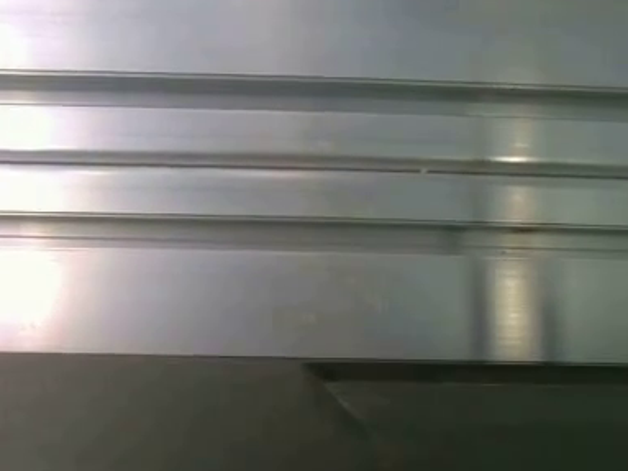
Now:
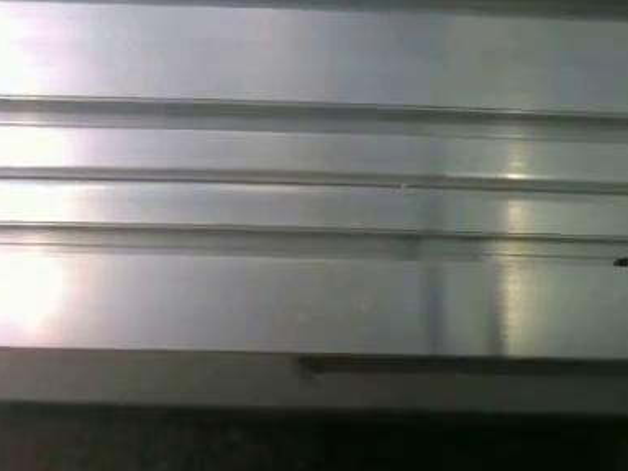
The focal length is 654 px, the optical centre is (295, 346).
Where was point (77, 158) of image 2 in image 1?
[76, 140]
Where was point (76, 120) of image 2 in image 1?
[73, 102]
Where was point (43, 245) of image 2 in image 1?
[41, 238]
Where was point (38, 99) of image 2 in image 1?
[35, 74]
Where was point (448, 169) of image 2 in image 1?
[472, 155]
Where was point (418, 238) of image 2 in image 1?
[439, 229]
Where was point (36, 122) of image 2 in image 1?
[34, 100]
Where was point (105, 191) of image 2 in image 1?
[105, 177]
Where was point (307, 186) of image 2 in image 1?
[319, 172]
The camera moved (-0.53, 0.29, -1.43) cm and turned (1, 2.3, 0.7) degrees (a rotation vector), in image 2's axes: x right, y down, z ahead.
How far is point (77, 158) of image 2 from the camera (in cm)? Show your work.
Match in image 1: (76, 140)
Lens distortion: small
With the camera's turn undone = (76, 140) rotated by (-1, -2.3, -0.7) degrees = (45, 152)
Shift in x = 45 - 77 = -32 px
Pixels from centre = 45 - 295 = -250 px
Depth = (focal length * move right - pixels from centre * move ahead) / shift = (654 * (-0.53) - (-250) * (-1.43)) / (-32) = (-346.62 - 357.5) / (-32) = -704.12 / (-32) = 22.0 cm
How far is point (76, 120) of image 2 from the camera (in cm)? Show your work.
Match in image 1: (73, 102)
Lens distortion: small
With the camera's turn undone = (73, 102) rotated by (-1, -2.3, -0.7) degrees = (42, 114)
Shift in x = 42 - 76 = -34 px
Pixels from centre = 42 - 295 = -253 px
Depth = (focal length * move right - pixels from centre * move ahead) / shift = (654 * (-0.53) - (-253) * (-1.43)) / (-34) = (-346.62 - 361.79) / (-34) = -708.41 / (-34) = 20.8 cm
